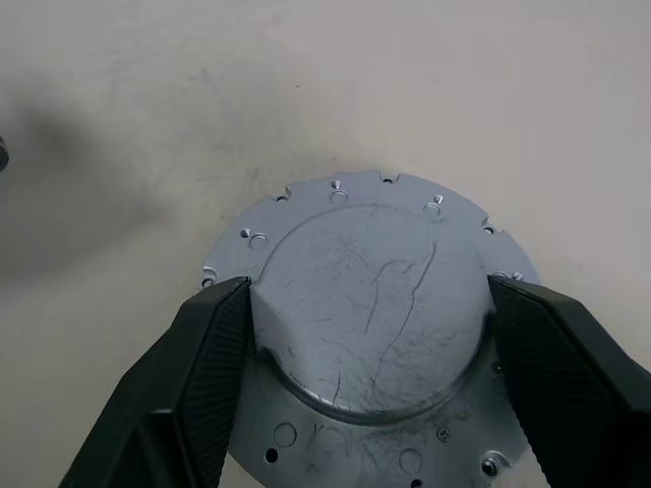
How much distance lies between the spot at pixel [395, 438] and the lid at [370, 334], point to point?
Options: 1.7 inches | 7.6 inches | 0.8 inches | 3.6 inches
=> 0.8 inches
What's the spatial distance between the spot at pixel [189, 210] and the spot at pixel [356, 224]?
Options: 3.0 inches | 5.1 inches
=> 3.0 inches
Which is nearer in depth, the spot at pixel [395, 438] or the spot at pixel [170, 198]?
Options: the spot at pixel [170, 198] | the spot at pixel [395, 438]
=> the spot at pixel [395, 438]
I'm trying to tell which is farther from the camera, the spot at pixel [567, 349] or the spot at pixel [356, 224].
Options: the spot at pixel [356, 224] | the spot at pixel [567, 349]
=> the spot at pixel [356, 224]
